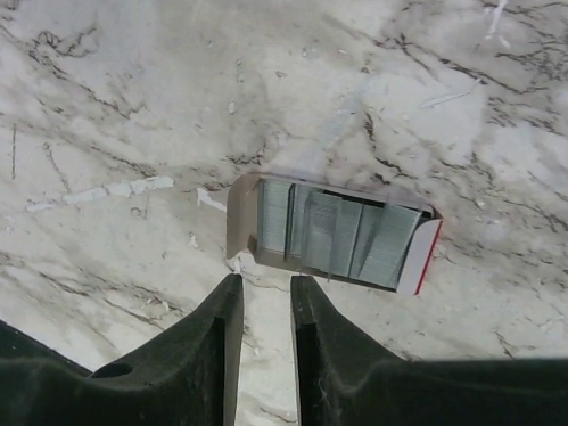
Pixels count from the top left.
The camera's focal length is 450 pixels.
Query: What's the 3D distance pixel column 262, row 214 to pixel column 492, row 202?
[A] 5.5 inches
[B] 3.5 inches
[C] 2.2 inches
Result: B
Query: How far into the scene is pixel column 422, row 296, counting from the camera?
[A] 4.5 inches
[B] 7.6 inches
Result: B
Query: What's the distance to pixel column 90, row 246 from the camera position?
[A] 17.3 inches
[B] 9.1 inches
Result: B
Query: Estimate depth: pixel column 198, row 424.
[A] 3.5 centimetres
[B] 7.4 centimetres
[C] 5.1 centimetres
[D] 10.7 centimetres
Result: B
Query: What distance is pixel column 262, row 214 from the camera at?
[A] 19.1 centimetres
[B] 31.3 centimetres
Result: A
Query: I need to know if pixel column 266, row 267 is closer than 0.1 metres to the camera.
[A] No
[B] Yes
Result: A
